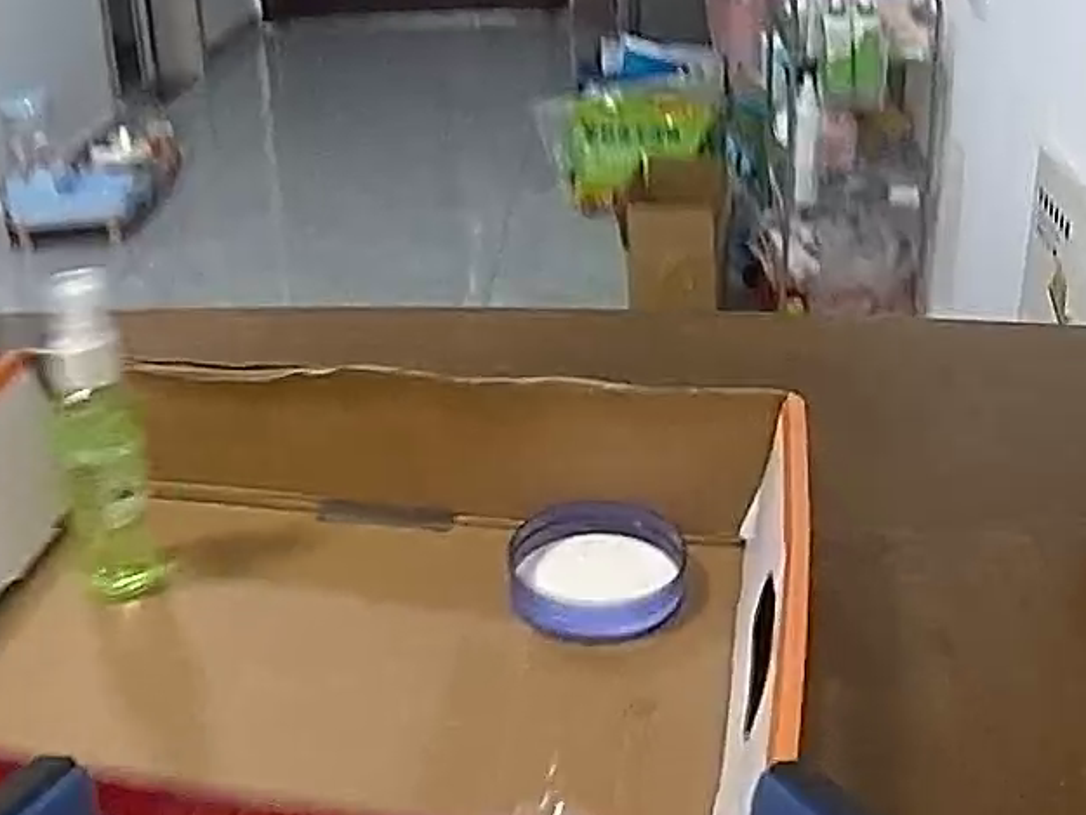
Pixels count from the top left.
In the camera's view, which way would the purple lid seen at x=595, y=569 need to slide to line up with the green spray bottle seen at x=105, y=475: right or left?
left
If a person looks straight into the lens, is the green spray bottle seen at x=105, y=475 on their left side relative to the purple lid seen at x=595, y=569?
no
